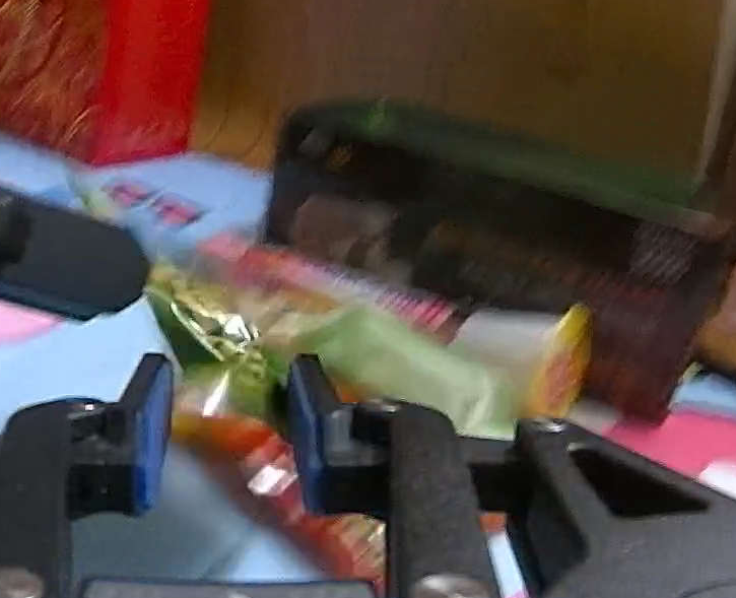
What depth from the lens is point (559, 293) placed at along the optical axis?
0.996ft

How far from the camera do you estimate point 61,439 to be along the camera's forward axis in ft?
0.280

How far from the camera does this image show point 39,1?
0.464m

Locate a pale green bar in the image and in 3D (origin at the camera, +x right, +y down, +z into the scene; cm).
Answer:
(408, 364), at (1.3, 2.1, 24.6)

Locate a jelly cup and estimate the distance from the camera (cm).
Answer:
(565,364), 28.4 cm

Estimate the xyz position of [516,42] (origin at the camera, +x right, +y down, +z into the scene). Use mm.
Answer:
(103, -167, 480)

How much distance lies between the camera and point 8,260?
11.9 cm

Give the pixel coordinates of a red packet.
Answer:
[286,466]

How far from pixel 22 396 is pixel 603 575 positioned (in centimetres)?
22.3

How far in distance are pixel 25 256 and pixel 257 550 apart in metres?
0.117

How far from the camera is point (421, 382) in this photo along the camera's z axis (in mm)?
242

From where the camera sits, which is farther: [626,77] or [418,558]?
[626,77]

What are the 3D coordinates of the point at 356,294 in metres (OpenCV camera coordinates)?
(-0.005, -0.002, 0.321)

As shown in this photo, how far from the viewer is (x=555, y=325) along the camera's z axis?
10.98 inches

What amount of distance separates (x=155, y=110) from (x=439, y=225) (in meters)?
0.282

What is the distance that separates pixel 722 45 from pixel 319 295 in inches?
12.73

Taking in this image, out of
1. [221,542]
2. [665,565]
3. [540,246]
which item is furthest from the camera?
[540,246]

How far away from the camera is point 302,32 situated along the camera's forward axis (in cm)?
53.4

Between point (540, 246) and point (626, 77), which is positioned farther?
point (626, 77)

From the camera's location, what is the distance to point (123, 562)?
18.7 cm
